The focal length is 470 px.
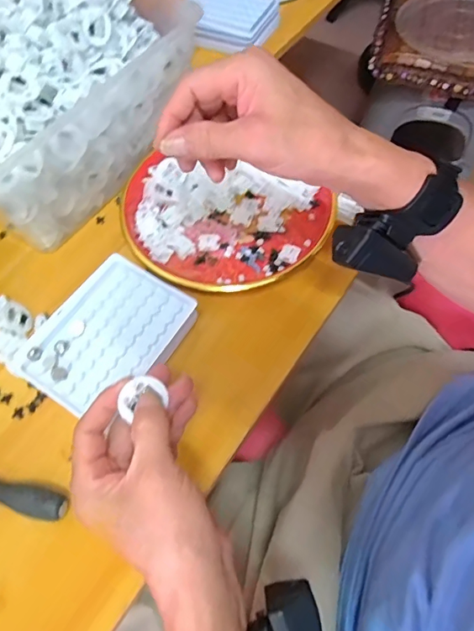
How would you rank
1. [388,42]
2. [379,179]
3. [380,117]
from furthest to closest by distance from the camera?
[380,117] > [388,42] > [379,179]

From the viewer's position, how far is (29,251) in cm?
49.5

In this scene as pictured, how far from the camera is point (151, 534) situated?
27.7cm

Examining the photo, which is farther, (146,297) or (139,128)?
(139,128)

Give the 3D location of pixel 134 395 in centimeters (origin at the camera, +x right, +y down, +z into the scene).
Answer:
(-6.9, 5.2, 31.9)

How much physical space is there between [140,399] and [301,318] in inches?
8.44

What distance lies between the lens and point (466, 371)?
1.534 feet

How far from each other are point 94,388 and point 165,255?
162 mm

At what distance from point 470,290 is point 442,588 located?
0.681ft

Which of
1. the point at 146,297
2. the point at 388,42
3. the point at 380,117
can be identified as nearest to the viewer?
the point at 146,297

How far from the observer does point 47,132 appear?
0.408 meters

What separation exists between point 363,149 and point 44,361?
0.288m

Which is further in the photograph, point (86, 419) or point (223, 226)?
point (223, 226)

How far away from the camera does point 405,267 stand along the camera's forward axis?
1.181ft

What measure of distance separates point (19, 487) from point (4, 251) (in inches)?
9.78

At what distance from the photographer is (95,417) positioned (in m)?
0.311

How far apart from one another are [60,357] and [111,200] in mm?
210

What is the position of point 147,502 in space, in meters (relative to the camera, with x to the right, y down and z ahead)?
(-0.052, 0.106, 0.281)

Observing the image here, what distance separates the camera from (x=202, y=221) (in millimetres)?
500

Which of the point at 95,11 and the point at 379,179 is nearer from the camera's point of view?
the point at 379,179

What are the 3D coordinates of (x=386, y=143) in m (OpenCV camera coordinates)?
(0.097, -0.113, 0.304)

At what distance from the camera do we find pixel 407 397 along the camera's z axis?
465mm

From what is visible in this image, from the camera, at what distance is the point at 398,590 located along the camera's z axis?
323 millimetres
